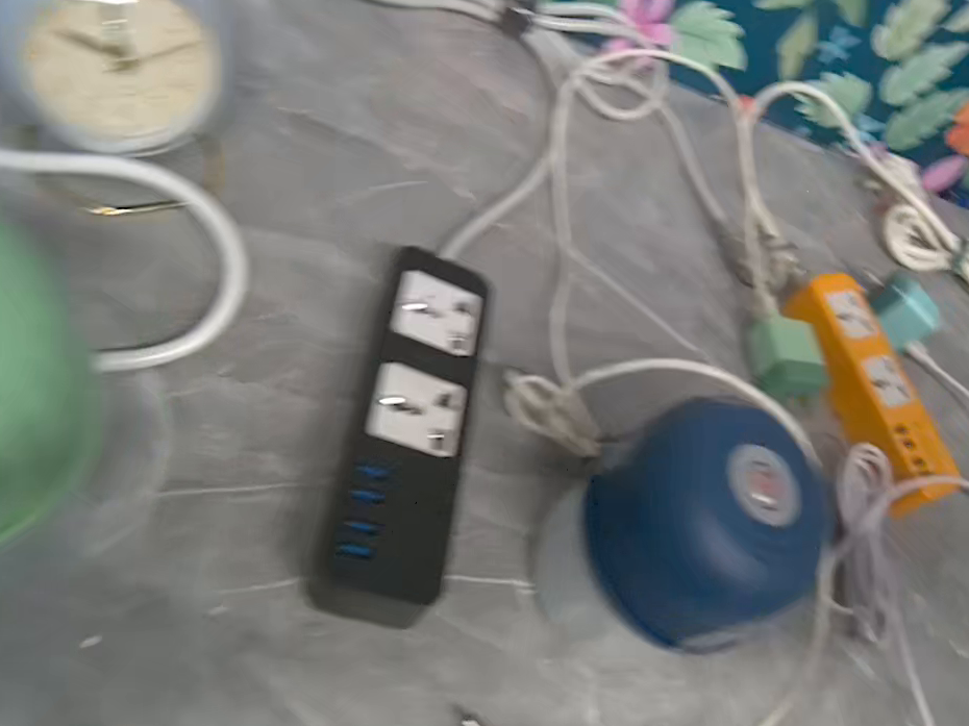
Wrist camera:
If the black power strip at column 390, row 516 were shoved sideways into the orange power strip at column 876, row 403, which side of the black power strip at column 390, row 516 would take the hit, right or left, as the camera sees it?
right
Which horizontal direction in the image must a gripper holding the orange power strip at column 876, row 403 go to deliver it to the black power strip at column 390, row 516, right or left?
left
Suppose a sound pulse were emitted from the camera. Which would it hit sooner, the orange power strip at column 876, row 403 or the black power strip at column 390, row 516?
the black power strip
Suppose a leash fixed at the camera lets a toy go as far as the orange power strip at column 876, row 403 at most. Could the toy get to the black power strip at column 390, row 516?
yes
